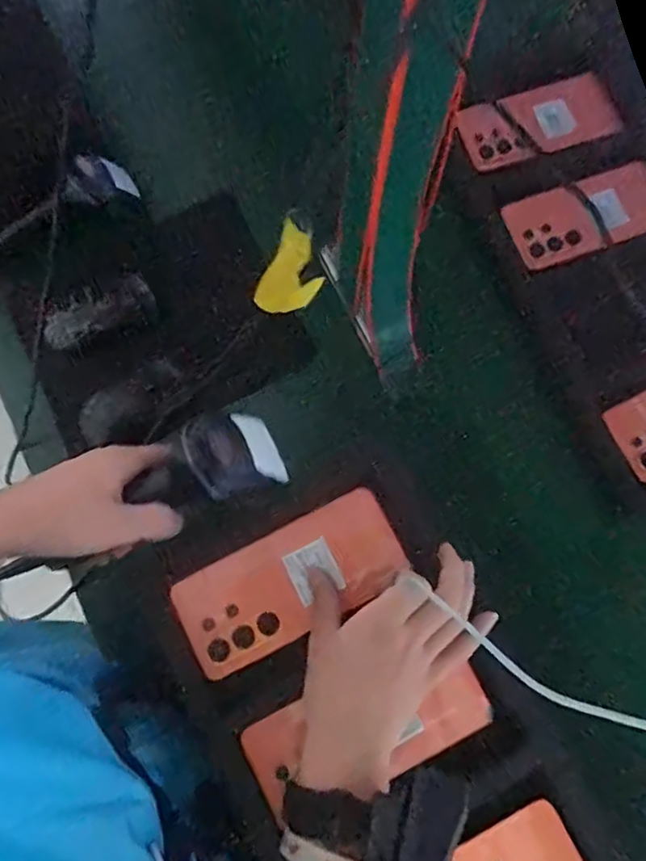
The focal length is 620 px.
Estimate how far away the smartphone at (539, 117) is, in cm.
66.1
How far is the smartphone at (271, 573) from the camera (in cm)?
45.9
